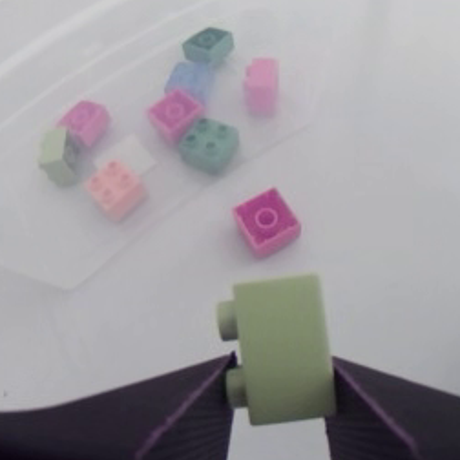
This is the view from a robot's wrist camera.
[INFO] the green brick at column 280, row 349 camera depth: 9.0 cm
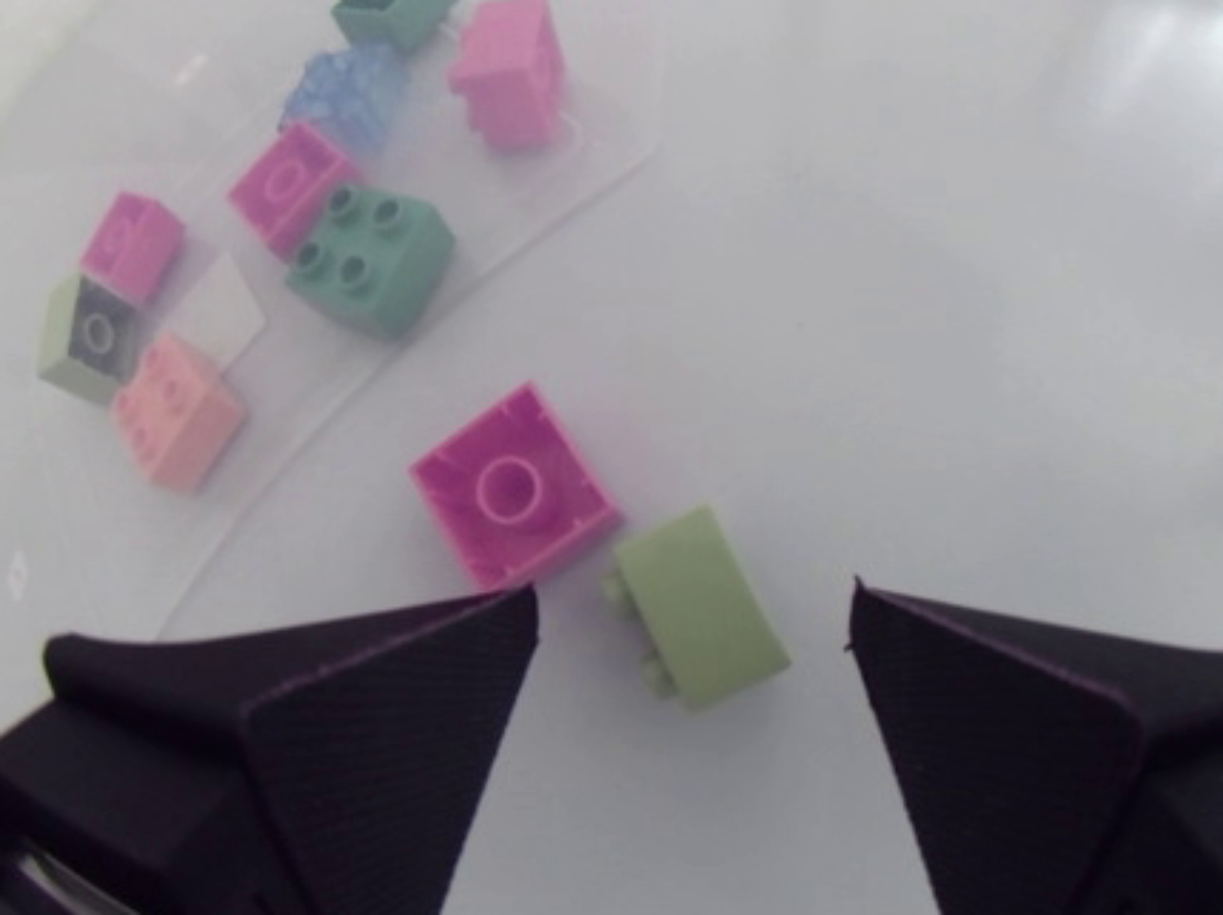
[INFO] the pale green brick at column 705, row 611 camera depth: 10.3 cm
